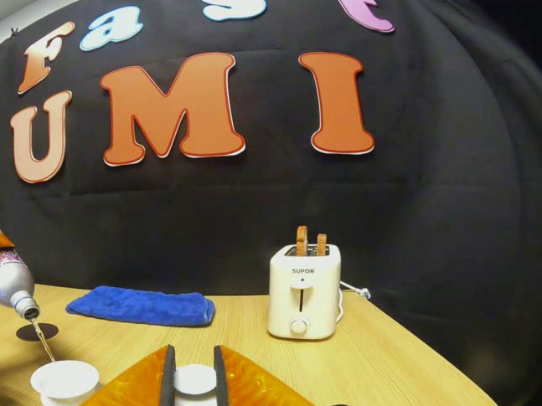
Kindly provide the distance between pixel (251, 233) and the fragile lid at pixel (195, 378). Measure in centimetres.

53.5 centimetres.

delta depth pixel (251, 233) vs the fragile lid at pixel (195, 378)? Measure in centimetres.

53.5 centimetres.

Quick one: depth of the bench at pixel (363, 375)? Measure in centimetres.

29.4 centimetres.

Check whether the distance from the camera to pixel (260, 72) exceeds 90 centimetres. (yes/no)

No.

